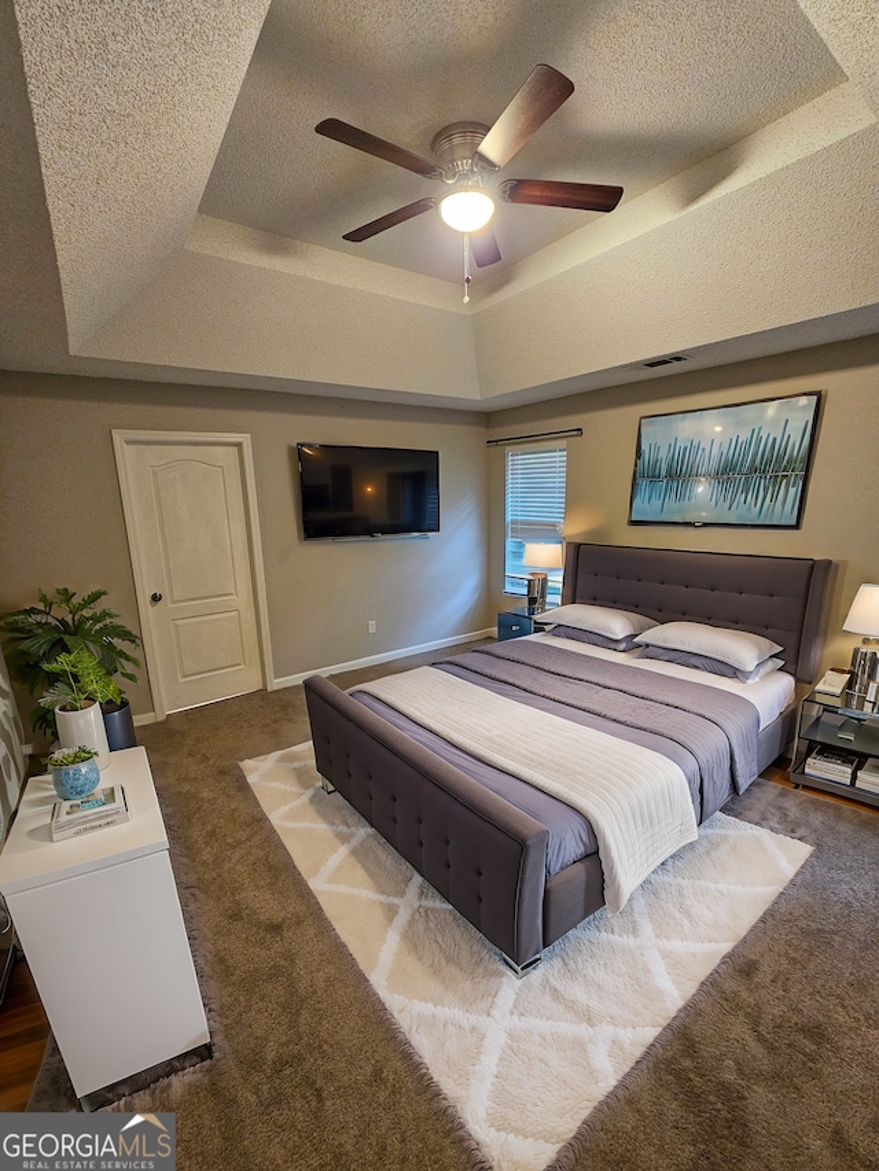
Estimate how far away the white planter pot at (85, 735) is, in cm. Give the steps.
Edges: (88, 703), (101, 770)
Actual size ≈ 21.4 cm
Size in the image = √((101 − 88)² + (770 − 703)²) = 68 px
Focal length ≈ 480 px
Depth = focal length × actual size / size in the image = 480 × 21.4 / 68 = 151.1 cm
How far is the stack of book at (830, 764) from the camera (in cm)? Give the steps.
Edges: (805, 760), (854, 774)
Actual size ≈ 27.1 cm
Size in the image = √((854 − 805)² + (774 − 760)²) = 51 px
Depth = focal length × actual size / size in the image = 480 × 27.1 / 51 = 255.1 cm
